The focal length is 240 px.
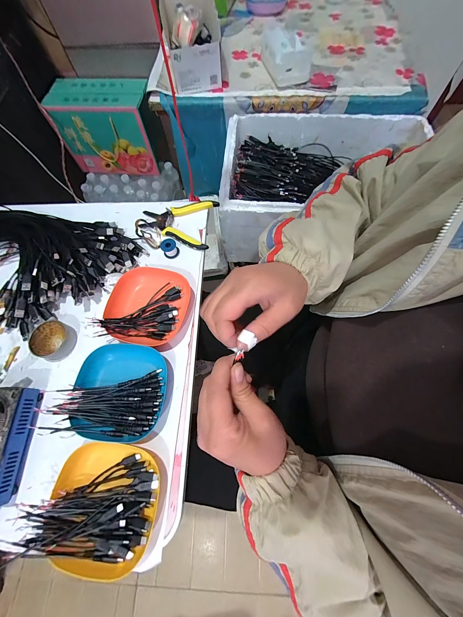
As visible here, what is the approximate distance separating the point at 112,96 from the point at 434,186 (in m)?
0.956

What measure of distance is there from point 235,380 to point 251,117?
72.7 centimetres

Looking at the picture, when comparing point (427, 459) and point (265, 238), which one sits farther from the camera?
point (265, 238)

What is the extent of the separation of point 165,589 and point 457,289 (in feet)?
3.306

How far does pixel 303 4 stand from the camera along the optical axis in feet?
2.586

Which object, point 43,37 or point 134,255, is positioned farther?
point 43,37

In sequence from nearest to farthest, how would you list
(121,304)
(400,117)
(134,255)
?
(121,304) → (134,255) → (400,117)

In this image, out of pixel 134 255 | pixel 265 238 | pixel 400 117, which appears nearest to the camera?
pixel 265 238

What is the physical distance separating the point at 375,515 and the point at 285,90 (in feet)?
2.797

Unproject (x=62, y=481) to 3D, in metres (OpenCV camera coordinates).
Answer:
(-0.232, 0.239, 0.336)

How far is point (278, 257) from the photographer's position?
259mm

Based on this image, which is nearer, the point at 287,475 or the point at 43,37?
the point at 287,475

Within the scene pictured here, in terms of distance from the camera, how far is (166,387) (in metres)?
0.385

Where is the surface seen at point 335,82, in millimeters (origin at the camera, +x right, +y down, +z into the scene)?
(271, -590, 638)

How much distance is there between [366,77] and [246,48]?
35.3 cm

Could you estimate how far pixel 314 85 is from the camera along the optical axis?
2.078 ft

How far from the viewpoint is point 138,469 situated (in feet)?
1.124

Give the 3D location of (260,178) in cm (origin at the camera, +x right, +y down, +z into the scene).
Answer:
(7.3, -32.8, 61.9)

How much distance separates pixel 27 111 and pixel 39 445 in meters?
0.961

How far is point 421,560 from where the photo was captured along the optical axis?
167 mm

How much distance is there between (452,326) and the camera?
7.31 inches

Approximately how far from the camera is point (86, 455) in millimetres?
346

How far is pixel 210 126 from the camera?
2.294 feet
